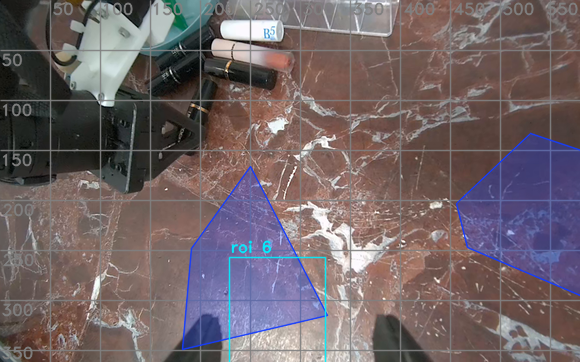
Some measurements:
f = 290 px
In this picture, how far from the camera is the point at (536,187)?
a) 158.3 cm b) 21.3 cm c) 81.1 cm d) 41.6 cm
b) 21.3 cm
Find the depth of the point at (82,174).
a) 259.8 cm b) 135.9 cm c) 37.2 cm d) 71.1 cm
c) 37.2 cm
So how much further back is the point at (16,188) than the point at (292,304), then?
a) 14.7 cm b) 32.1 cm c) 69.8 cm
a) 14.7 cm
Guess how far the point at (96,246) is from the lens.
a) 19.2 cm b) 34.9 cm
b) 34.9 cm
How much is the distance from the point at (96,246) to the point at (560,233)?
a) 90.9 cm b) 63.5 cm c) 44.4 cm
c) 44.4 cm
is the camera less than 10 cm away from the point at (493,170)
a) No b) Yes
a) No
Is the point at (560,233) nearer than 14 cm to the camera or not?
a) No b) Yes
a) No
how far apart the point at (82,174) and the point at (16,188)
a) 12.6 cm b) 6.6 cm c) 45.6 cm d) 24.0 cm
a) 12.6 cm
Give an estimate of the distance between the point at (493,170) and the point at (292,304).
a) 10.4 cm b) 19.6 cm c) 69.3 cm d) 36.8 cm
b) 19.6 cm
